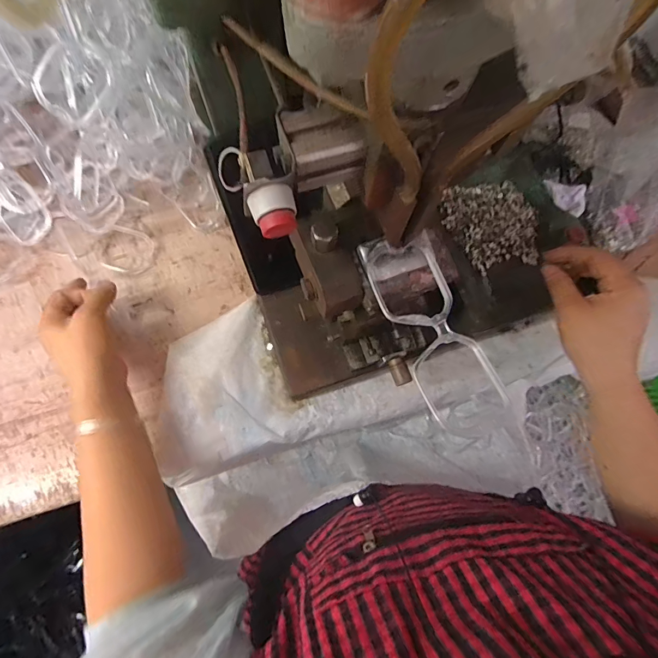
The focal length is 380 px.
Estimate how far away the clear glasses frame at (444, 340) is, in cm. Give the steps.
Edge pixels: (416, 244), (505, 410)
Actual size ≈ 13.3 cm
Apparent size = √((505 - 416)² + (410 - 244)²) = 188 px
Depth = focal length × actual size / apparent size = 380 × 13.3 / 188 = 26.9 cm
